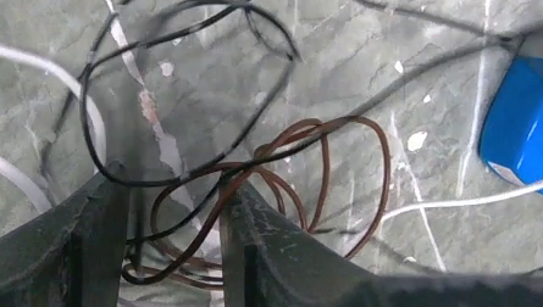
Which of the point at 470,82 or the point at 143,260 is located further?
the point at 470,82

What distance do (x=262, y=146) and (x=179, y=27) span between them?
0.153 feet

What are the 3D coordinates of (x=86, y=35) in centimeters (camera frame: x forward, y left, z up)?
(13.4, 5.0, 3.2)

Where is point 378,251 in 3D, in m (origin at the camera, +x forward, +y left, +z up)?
(0.203, -0.038, -0.035)

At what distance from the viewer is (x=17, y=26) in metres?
0.13

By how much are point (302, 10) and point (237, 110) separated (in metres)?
0.04

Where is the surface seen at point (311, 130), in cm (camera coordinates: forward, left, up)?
(17.5, -1.2, 0.8)

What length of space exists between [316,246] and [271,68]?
0.08 meters

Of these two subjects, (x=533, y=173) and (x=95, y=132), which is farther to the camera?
(x=533, y=173)

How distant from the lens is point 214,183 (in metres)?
0.16

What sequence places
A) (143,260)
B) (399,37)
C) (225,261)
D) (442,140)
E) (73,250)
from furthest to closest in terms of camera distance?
(442,140) → (399,37) → (143,260) → (225,261) → (73,250)

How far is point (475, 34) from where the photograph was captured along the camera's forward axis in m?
0.20

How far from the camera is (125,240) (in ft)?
0.48

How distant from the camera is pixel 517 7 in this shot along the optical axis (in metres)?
0.20

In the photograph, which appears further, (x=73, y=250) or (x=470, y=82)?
(x=470, y=82)

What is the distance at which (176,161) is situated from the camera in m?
0.16

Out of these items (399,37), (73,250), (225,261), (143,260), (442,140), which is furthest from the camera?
(442,140)

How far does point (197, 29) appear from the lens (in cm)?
14.8

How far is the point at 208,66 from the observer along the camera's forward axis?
153mm

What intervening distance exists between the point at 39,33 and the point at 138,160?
45 mm

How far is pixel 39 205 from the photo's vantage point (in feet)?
0.46

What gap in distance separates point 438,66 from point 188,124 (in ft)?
0.30

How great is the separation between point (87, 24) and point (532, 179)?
0.16m
